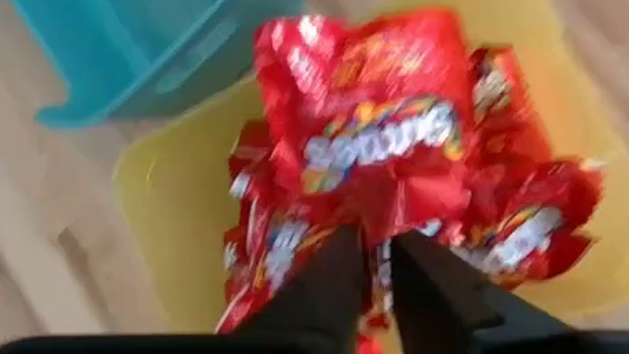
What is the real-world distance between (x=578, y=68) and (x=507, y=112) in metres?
0.06

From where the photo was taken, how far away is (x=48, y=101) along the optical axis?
0.30 metres

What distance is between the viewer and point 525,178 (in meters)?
0.16

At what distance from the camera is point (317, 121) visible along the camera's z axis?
0.16 meters

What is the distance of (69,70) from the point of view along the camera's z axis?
9.01 inches

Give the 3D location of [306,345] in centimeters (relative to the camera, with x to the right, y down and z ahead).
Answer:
(-0.1, 1.3, 3.6)

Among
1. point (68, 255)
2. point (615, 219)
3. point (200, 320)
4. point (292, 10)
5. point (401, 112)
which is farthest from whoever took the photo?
point (68, 255)

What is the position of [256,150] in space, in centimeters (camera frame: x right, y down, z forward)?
(-2.4, -1.1, 19.3)

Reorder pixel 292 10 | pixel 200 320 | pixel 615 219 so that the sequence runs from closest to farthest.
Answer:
pixel 615 219 < pixel 292 10 < pixel 200 320

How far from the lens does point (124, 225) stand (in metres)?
0.28

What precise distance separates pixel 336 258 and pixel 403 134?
0.08 metres

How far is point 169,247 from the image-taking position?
10.58 inches

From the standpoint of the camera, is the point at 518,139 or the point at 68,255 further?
the point at 68,255

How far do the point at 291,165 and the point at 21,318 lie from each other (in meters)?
0.26

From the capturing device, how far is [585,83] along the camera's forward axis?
0.20m

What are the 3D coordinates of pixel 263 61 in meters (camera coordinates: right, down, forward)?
(-0.017, -0.040, 0.153)

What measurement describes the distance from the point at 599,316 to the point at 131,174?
26.2cm

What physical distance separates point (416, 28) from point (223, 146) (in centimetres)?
13.7

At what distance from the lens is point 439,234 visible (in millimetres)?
152

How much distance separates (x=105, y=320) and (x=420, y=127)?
236mm

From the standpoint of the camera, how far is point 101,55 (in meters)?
0.26

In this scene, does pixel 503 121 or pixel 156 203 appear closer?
pixel 503 121

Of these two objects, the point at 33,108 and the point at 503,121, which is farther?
the point at 33,108
